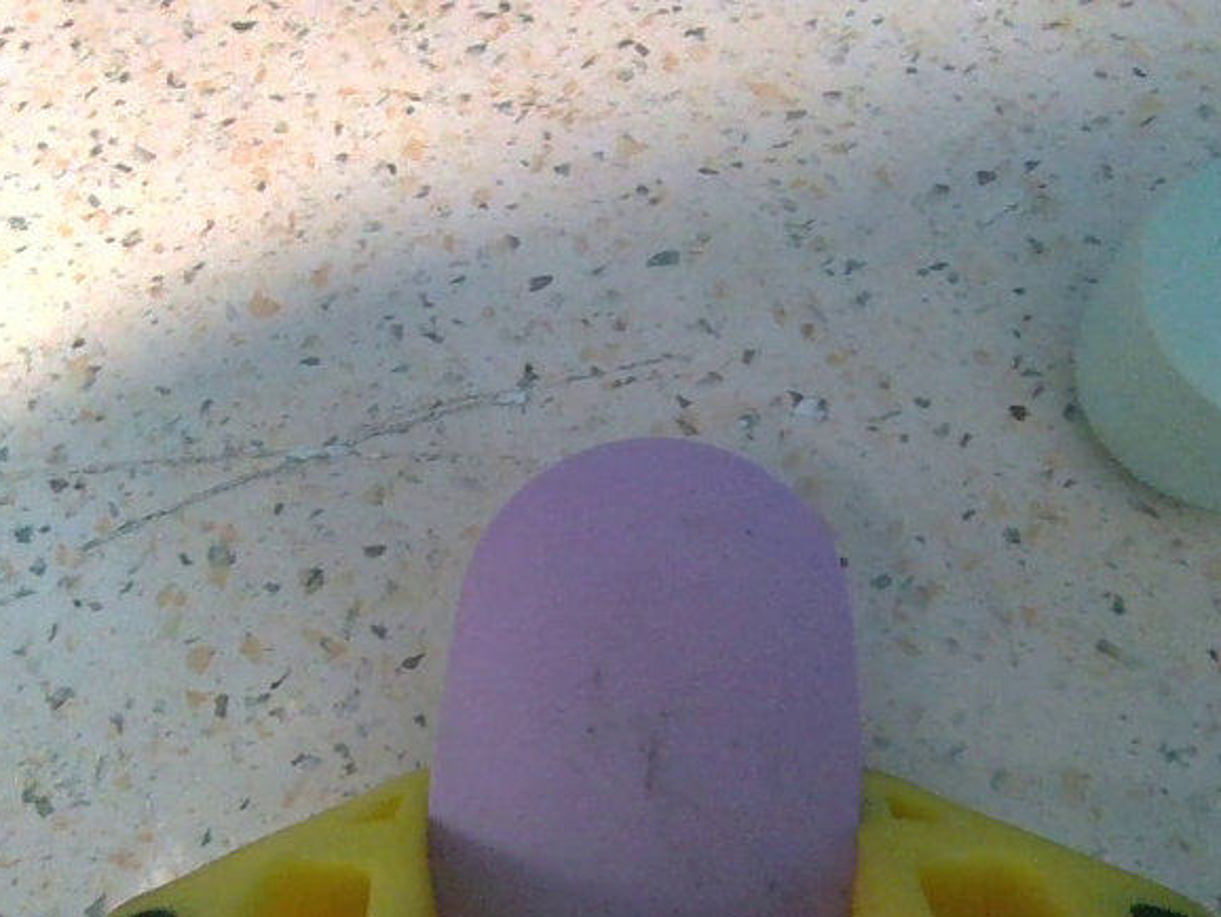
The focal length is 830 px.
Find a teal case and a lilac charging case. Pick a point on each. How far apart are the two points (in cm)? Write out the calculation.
Teal case: at (1213, 339), depth: about 8.6 cm
Lilac charging case: at (643, 719), depth: about 7.5 cm
Difference across the image: about 7.1 cm
Depth difference = 8.6 - 7.5 = 1.1 cm
Total distance = sqrt(difference across the image^2 + depth difference^2) = sqrt(7.1^2 + 1.1^2) = 7.2 cm
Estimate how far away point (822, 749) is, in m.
0.075
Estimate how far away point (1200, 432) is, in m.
0.088
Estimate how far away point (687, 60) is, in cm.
13.5
